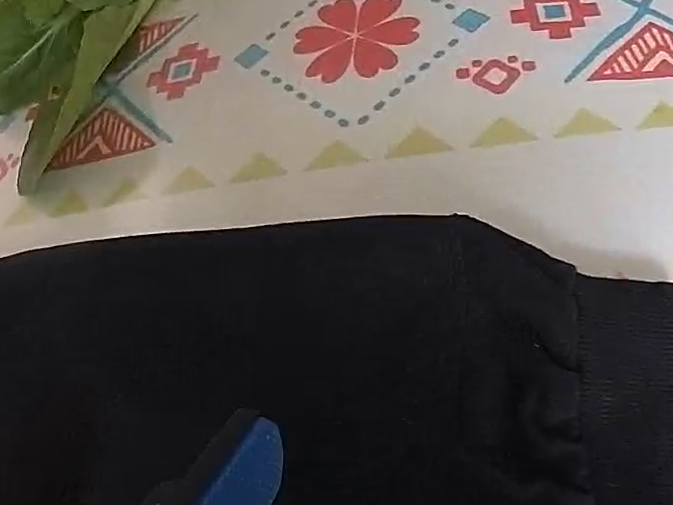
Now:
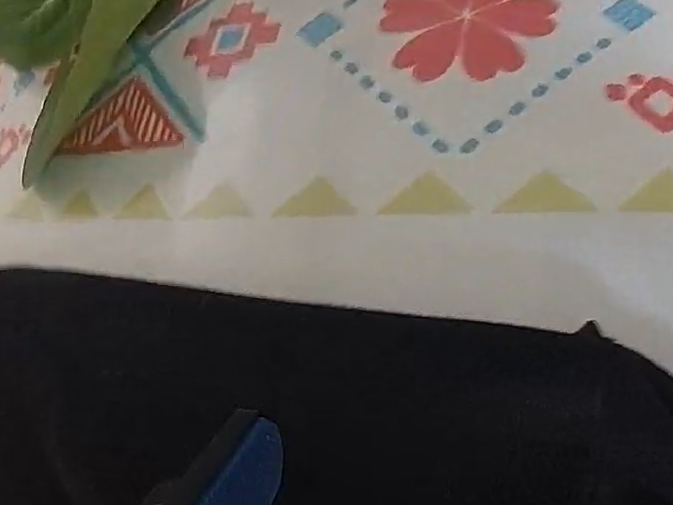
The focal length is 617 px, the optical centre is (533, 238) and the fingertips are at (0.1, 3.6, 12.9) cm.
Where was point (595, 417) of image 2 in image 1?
[461, 261]
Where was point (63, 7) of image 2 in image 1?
[37, 59]
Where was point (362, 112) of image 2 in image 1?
[286, 107]
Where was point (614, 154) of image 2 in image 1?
[465, 112]
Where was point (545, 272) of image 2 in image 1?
[423, 189]
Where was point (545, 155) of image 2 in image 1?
[417, 119]
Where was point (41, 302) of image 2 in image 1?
[43, 277]
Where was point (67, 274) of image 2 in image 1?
[66, 247]
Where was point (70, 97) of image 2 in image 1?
[60, 123]
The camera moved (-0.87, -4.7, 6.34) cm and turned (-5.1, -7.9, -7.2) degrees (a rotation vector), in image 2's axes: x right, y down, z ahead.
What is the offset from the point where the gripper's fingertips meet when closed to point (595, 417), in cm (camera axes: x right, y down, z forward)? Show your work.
Match in image 1: (461, 261)
Lens distortion: small
Corrected for the turn = (461, 261) rotated by (5.1, 7.9, 7.2) degrees = (547, 202)
Shift in y = 202 - 417 = -215 px
Pixels from centre = 202 - 238 = -36 px
Depth = (focal length * move down - pixels from centre * move ahead) / shift = (617 * (-4.7) - (-36) * 6.34) / (-215) = (-2899.9 - (-228.24)) / (-215) = -2671.66 / (-215) = 12.4 cm
Right of the camera = (x - centre x) * depth / focal length = (595 - 533) * 12.4 / 617 = 1.2 cm
Down from the camera = (y - centre y) * depth / focal length = (417 - 238) * 12.4 / 617 = 3.6 cm
From the fingertips = (right, down, depth) - fingertips = (1.2, 3.6, 12.4) - (0.1, 3.6, 12.9) = (1.1, 0.0, -0.5) cm
Would the fingertips close on that exact spot? yes
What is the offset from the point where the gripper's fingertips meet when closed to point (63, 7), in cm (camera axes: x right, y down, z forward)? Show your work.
Match in image 1: (37, 59)
Lens distortion: too large to triangulate
Depth ~ 19.5 cm
Right of the camera ~ -20.4 cm
Down from the camera ~ -10.0 cm
From the fingertips = (right, down, depth) - fingertips = (-20.4, -10.0, 19.5) - (0.1, 3.6, 12.9) = (-20.5, -13.6, 6.6) cm
Would the fingertips close on that exact spot? no
